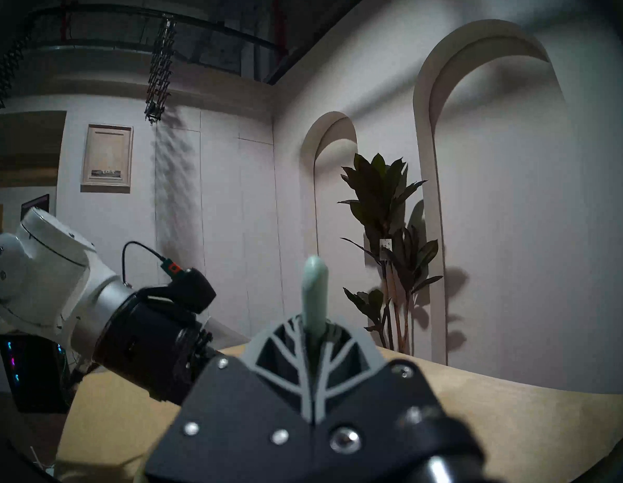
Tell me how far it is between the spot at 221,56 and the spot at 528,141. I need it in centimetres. They're about 359.1cm apart.
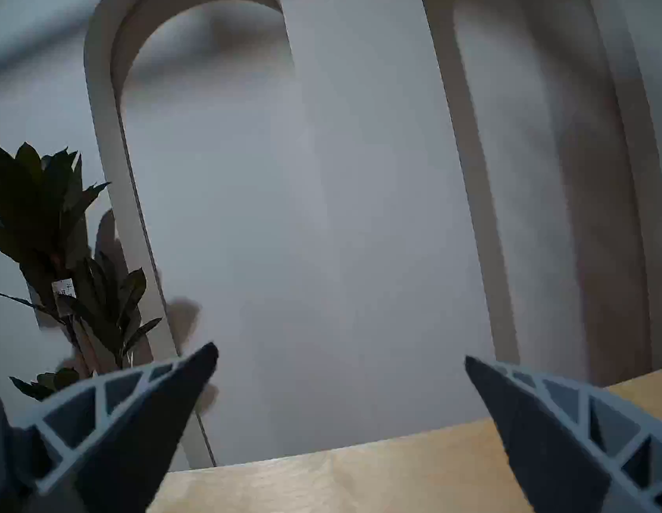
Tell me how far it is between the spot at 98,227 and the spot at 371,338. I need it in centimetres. They're about 112.4cm apart.
